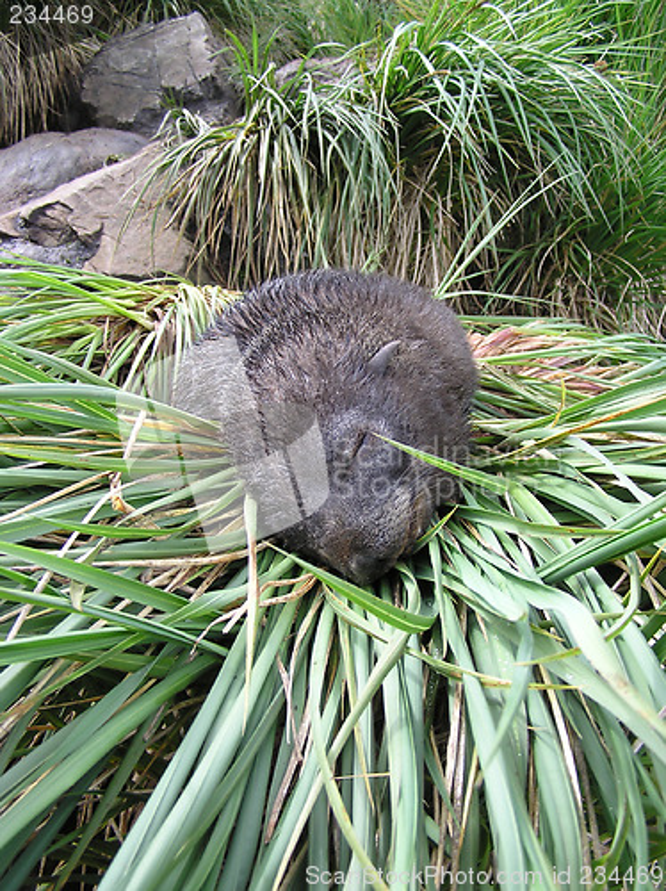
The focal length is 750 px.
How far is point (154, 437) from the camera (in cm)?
111.2
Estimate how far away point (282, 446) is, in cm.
111.7
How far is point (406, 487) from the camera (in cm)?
106.0
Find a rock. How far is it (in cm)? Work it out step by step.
Pixel: (159, 77)
Endpoints: (82, 89), (223, 66)
Size in the image = sqrt((223 - 82)^2 + (89 - 66)^2) = 143 px
Physical size: about 52.0 cm
Depth = focal length * physical size / size in the image = 750 * 52.0 / 143 = 272.7 cm
